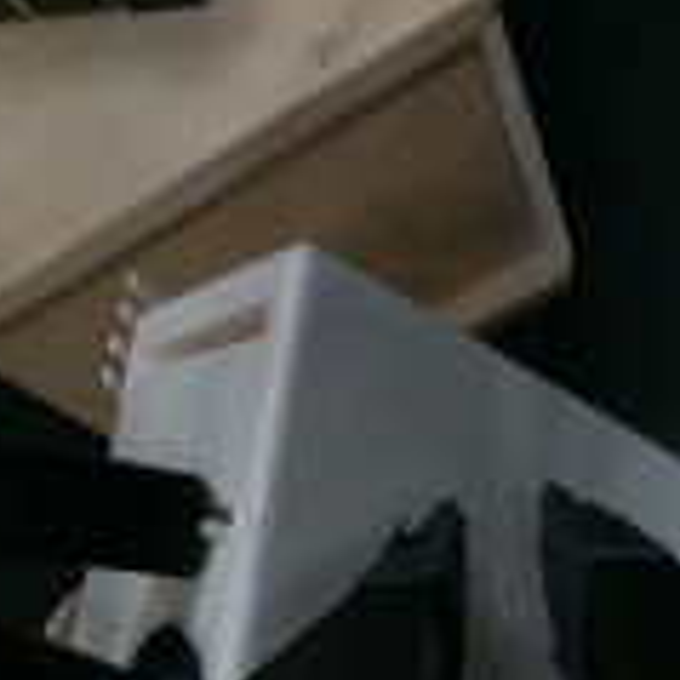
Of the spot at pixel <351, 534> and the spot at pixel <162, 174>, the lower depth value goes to the spot at pixel <351, 534>.
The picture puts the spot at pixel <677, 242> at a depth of 22.7 centimetres.
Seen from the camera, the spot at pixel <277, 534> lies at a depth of 12.4 centimetres.
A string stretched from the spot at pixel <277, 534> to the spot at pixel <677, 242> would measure 14.6 centimetres.
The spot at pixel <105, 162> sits 17.2 centimetres from the camera.
